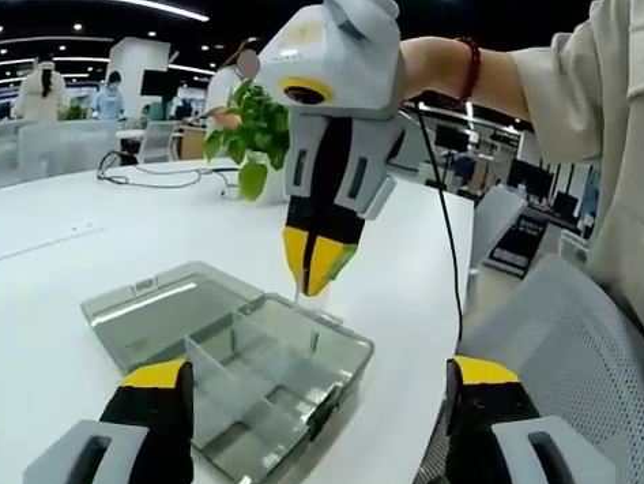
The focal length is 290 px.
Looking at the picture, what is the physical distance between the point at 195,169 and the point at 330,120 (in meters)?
0.99

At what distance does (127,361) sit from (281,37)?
242mm

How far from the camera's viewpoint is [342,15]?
10.7 cm

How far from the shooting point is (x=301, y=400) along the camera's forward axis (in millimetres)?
214

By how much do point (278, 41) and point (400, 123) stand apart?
0.09 metres

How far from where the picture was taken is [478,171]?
4574 millimetres

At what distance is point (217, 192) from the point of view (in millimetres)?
756

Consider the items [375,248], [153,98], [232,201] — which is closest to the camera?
[375,248]

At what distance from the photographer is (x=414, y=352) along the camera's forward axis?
0.965 feet

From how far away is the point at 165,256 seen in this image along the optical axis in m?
0.39

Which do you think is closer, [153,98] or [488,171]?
[153,98]

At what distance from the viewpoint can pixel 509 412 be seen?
0.07 m

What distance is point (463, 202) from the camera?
1.49 metres

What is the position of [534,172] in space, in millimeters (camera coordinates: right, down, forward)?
(2963, -950, 3114)

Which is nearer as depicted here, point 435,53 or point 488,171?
point 435,53

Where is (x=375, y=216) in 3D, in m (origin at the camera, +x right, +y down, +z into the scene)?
(0.034, -0.016, 0.180)

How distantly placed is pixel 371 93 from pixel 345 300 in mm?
288
